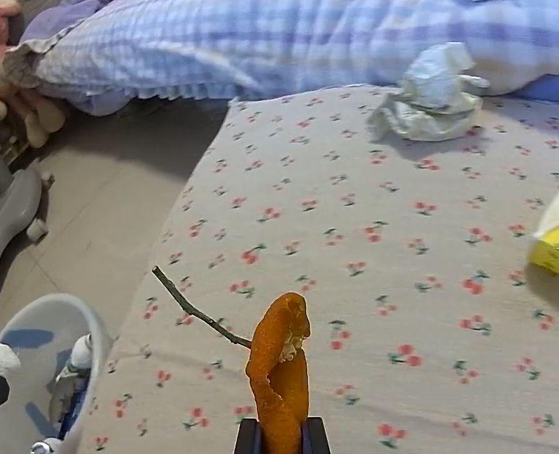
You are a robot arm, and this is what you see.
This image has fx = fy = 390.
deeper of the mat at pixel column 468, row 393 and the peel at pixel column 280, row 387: mat
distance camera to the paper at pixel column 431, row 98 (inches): 10.9
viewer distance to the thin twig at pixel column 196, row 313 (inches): 10.2
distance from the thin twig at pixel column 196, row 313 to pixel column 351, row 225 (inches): 4.8
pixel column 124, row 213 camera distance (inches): 36.2
